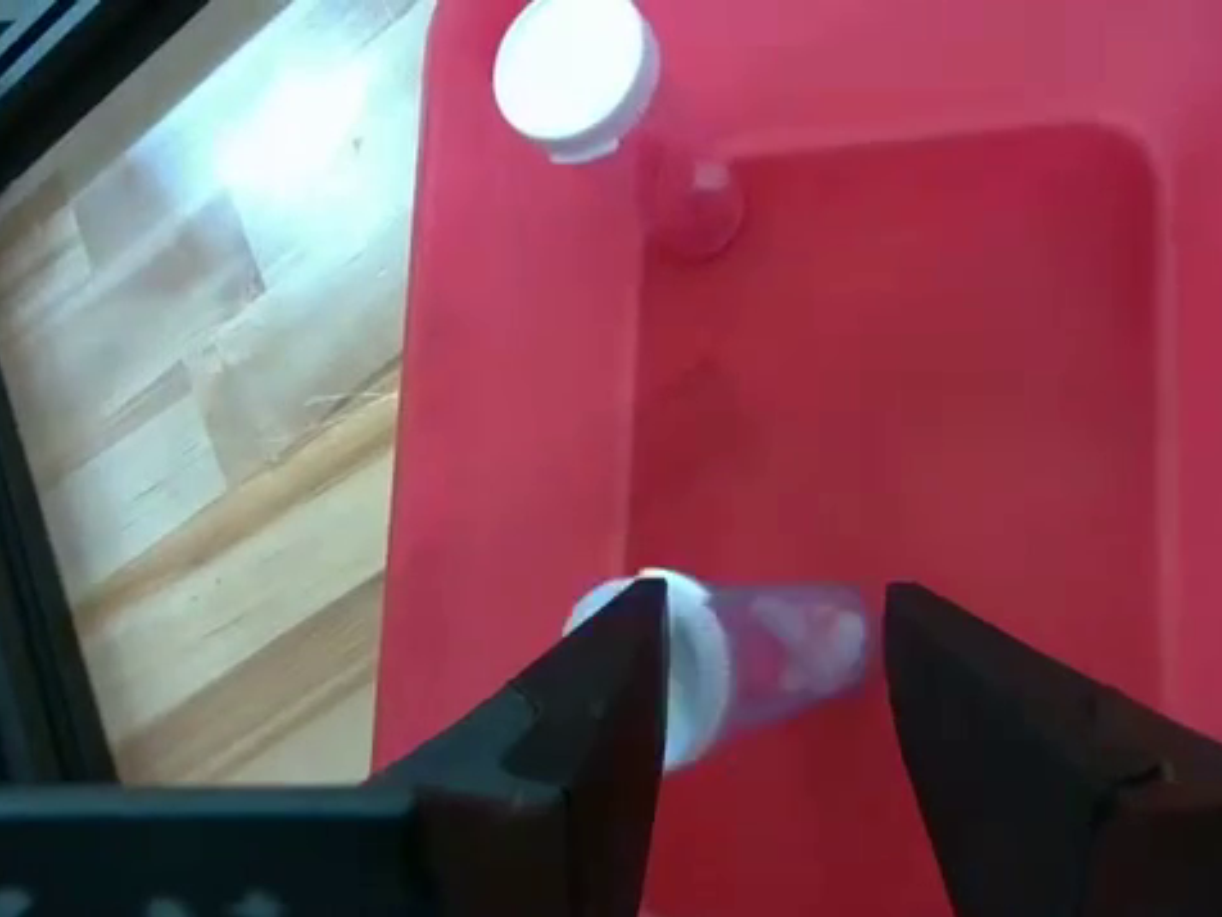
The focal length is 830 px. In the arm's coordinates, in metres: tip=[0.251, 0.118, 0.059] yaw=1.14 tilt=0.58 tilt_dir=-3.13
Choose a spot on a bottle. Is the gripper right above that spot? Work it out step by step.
Bottle: at (735, 666)
Where the gripper would land: (808, 614)
Error right in the image ≈ -0.006 m
Error up in the image ≈ -0.007 m
Image right, in the arm's axes = (cos(yaw), sin(yaw)) = (cos(1.14), sin(1.14)) = (0.418, 0.909)
Image up, in the arm's axes = (-sin(yaw), cos(yaw)) = (-0.909, 0.418)
Move = error right × image right + error up × image up = -0.006 × (0.418, 0.909) + (-0.007) × (-0.909, 0.418) = (0.004, -0.008) m
Target = tip + move = (0.251, 0.118) + (0.004, -0.008) = (0.255, 0.110) m
Length of the move = √(0.004² + (-0.008)²) = 0.009 m
Lined up (within 0.02 m)? 0.009 < 0.02, so yes
